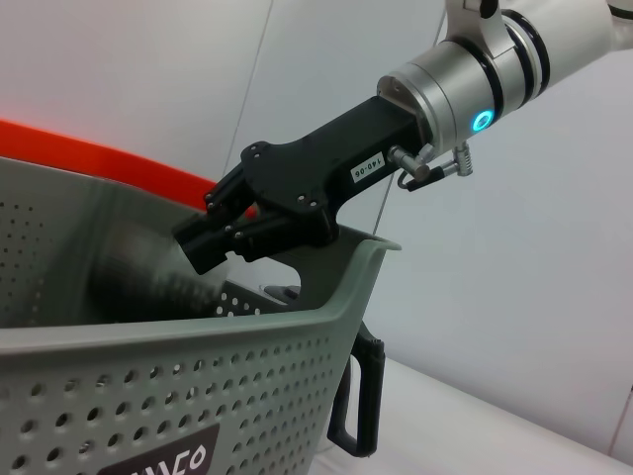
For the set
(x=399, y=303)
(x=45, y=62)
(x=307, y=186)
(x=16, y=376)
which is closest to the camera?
(x=16, y=376)

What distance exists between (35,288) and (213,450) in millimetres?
256

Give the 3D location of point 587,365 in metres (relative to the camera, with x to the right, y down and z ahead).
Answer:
(0.353, 0.159, 0.775)

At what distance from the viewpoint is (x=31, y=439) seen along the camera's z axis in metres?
0.160

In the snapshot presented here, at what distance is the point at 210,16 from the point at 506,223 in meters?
0.498

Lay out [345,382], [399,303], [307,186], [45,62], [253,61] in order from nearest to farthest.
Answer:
1. [307,186]
2. [45,62]
3. [345,382]
4. [253,61]
5. [399,303]

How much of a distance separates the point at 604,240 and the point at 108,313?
61.4 centimetres

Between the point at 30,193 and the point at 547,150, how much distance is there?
0.643 meters

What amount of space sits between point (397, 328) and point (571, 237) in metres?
0.269

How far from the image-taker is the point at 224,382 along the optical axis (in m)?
0.224

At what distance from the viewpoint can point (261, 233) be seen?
33.9cm

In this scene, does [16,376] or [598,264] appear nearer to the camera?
[16,376]

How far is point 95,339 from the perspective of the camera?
0.519 feet

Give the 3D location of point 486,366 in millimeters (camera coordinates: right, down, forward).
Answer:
(241, 172, 831)

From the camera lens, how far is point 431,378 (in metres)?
0.845

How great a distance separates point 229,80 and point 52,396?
0.434 metres

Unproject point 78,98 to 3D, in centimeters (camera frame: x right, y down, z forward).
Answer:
(-16.4, -10.1, 43.1)

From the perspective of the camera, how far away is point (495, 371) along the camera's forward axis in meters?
0.826

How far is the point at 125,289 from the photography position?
1.478 ft

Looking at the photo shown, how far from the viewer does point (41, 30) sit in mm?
395

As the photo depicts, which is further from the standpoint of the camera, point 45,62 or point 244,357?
point 45,62

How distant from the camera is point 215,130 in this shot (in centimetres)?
55.5

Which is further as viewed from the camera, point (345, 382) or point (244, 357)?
point (345, 382)
